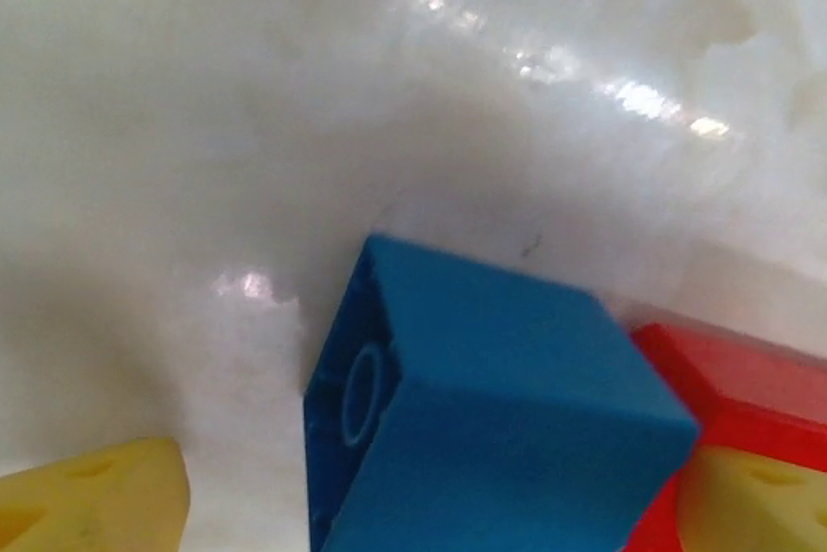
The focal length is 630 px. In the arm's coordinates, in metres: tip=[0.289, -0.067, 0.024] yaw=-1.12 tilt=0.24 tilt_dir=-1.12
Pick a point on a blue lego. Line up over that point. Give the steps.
Blue lego: at (485, 447)
Spot straight below the gripper: (431, 473)
Gap right in the picture ≈ 0.001 m
Gap up in the picture ≈ 0.023 m
Picture right, in the arm's axes = (cos(yaw), sin(yaw)) = (cos(-1.12), sin(-1.12)) = (0.436, -0.900)
Picture up, in the arm's axes = (-sin(yaw), cos(yaw)) = (0.900, 0.436)
Move = gap right × picture right + gap up × picture up = 0.001 × (0.436, -0.900) + 0.023 × (0.900, 0.436) = (0.021, 0.009) m
Goal = tip + move = (0.289, -0.067) + (0.021, 0.009) = (0.310, -0.058) m
Length of the move = √(0.021² + 0.009²) = 0.023 m
Lined up before the move (within 0.02 m)? 0.023 ≥ 0.02, so no
